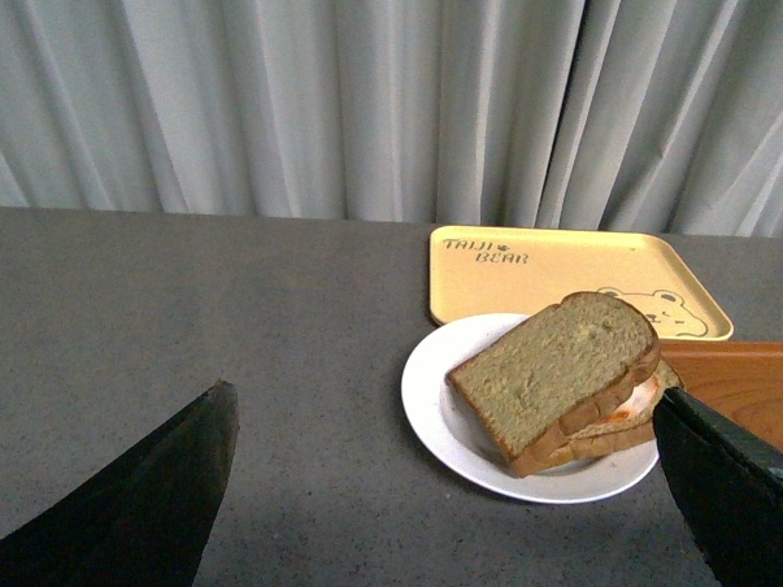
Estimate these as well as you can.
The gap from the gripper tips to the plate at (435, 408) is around 12.3 in.
